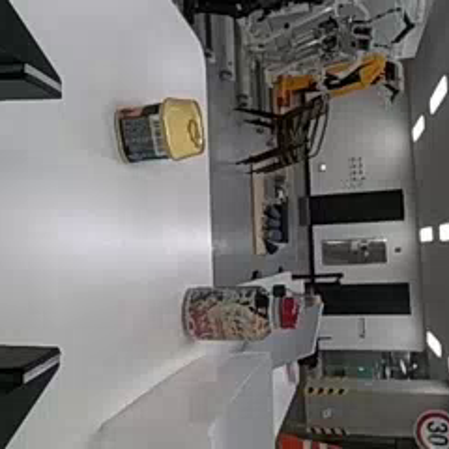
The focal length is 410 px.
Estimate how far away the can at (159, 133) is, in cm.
35.9
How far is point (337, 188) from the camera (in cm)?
970.6
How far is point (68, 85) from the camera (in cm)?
30.3
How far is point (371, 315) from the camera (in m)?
9.593
